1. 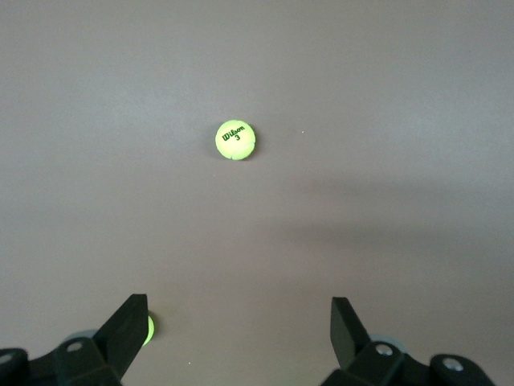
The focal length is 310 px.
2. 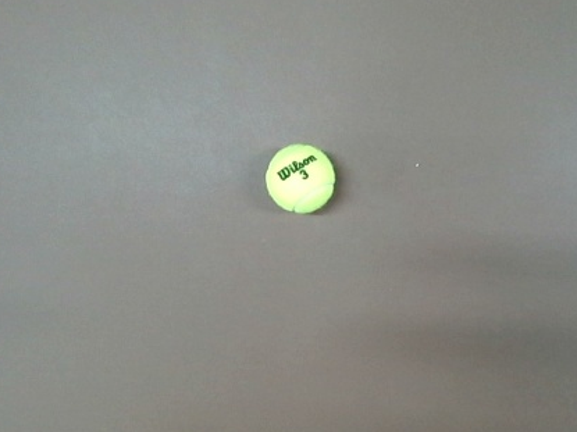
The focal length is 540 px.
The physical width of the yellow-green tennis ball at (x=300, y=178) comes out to 7.0 cm.
